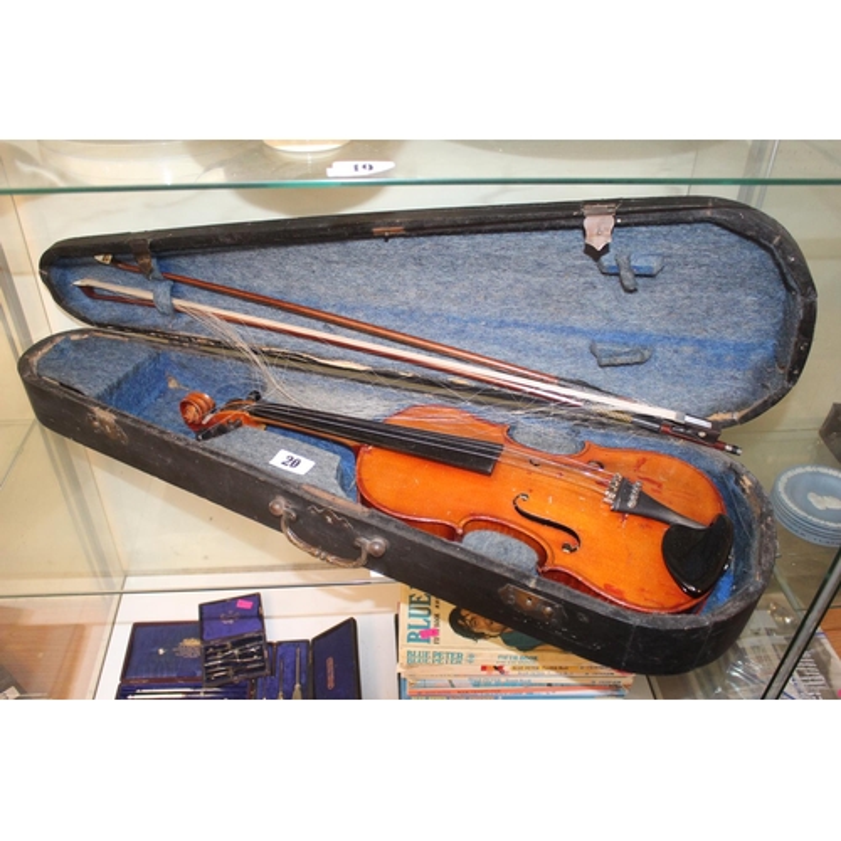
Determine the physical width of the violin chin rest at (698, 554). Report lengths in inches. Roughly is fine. Around 3 in
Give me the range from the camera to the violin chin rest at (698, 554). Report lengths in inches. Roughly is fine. Around 45 in
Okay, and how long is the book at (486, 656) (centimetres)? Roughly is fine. Around 26 cm
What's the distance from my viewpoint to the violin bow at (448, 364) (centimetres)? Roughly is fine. Around 129 cm
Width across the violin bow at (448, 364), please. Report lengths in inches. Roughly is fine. Around 1 in
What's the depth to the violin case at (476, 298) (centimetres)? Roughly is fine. Around 128 cm
